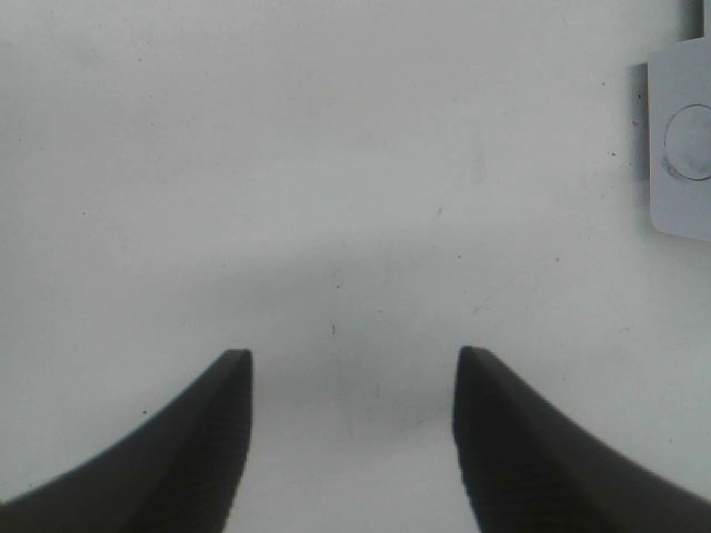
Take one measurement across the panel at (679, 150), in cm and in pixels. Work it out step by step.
Physical size: about 9.3 cm
Edge pixels: (679, 43), (679, 234)
Size in the image = 234 - 43 = 191 px
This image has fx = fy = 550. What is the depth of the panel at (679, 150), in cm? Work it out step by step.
Depth = focal length * physical size / size in the image = 550 * 9.3 / 191 = 26.8 cm
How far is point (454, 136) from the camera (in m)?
0.283
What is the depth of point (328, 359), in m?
0.285
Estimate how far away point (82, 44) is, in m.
0.233
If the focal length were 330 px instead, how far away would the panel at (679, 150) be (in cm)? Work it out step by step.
Depth = focal length * physical size / size in the image = 330 * 9.3 / 191 = 16.1 cm
